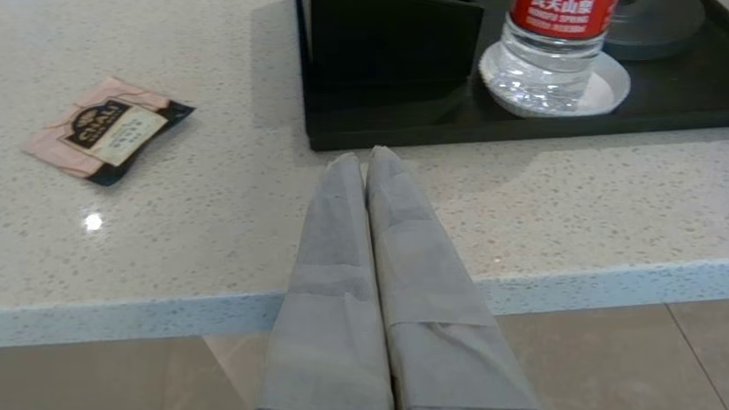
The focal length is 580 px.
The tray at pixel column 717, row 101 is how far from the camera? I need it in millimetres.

439 millimetres.

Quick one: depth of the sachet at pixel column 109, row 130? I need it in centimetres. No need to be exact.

38 centimetres.

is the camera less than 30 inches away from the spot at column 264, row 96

Yes.

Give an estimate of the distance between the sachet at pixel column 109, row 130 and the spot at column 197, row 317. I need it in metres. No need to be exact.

0.16 metres.

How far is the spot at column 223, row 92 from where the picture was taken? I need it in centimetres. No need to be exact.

43 centimetres.

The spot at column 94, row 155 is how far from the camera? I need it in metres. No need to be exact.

0.37 metres.

